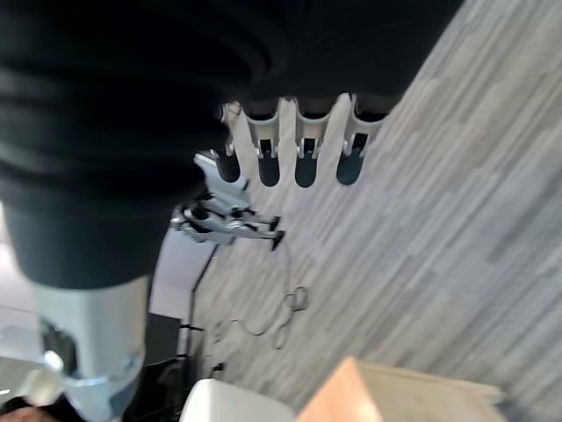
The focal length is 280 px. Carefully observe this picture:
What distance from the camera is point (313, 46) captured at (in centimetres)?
6.4

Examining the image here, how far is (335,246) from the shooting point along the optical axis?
124.4cm

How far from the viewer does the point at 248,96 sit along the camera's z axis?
7.4cm

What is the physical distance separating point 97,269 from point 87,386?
1.57 inches

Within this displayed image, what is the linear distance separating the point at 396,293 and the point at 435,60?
893 mm

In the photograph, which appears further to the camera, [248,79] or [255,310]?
[255,310]

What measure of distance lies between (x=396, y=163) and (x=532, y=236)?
0.52m

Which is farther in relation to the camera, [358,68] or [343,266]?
[343,266]

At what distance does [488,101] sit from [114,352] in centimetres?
108.9

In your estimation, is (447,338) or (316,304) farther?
(316,304)

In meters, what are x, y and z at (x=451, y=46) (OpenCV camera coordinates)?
(0.674, -0.653, 1.014)

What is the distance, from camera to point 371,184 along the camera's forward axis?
3.820 ft

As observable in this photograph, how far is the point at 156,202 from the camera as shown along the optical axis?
60 millimetres

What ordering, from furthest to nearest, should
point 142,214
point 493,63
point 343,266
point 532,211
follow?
point 343,266, point 493,63, point 532,211, point 142,214

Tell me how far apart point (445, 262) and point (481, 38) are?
0.76 metres

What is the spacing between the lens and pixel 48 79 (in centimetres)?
4.3

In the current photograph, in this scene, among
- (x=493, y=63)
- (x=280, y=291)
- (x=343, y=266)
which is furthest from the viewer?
(x=280, y=291)

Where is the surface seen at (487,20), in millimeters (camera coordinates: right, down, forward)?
(728, -674, 904)

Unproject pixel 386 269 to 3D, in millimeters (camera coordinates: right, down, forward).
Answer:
(408, 154, 953)

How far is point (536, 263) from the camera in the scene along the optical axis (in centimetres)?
60.4

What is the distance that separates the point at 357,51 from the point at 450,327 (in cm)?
84.5

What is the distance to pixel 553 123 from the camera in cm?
65.2

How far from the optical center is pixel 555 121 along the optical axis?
0.65 m
